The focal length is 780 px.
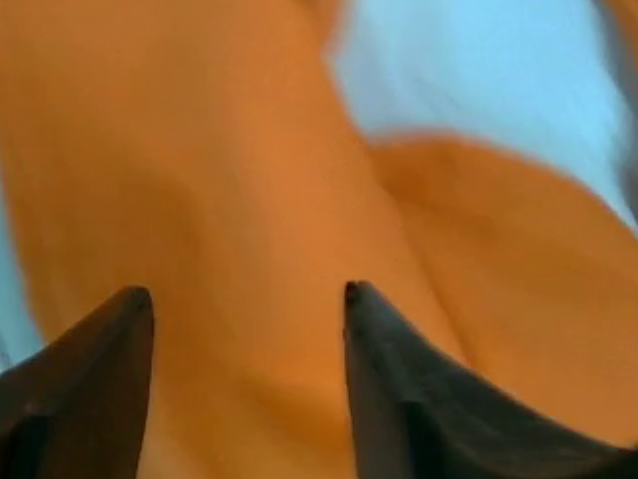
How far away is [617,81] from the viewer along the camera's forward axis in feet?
0.841

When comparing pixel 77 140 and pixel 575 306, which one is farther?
pixel 77 140

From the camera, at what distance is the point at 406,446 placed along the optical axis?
8.0cm

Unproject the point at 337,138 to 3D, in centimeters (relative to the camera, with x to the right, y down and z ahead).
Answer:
(0.6, -3.2, 24.7)

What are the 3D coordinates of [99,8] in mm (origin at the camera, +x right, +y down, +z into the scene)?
(-81, -85, 280)

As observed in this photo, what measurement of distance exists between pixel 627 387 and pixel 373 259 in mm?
86

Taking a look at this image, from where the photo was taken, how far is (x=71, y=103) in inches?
11.23

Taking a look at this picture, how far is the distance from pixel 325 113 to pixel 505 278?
0.076m

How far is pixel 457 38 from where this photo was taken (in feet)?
0.866

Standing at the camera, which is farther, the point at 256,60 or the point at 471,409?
the point at 256,60

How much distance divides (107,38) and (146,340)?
0.178 m

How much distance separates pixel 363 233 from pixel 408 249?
0.052ft

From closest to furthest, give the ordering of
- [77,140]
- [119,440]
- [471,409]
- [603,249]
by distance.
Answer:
[471,409], [119,440], [603,249], [77,140]

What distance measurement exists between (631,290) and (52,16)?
0.729 ft

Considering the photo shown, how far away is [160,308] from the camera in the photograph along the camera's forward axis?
0.912 feet

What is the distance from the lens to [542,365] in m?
0.248

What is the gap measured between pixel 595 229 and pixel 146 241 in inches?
5.95

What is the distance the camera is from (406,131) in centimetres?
26.9

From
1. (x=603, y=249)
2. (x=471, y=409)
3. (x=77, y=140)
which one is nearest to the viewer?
(x=471, y=409)

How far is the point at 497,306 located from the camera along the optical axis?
0.249 meters

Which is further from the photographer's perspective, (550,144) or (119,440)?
(550,144)

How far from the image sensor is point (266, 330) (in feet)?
0.879

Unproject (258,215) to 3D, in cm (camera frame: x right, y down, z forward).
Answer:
(-2.0, -0.8, 25.5)
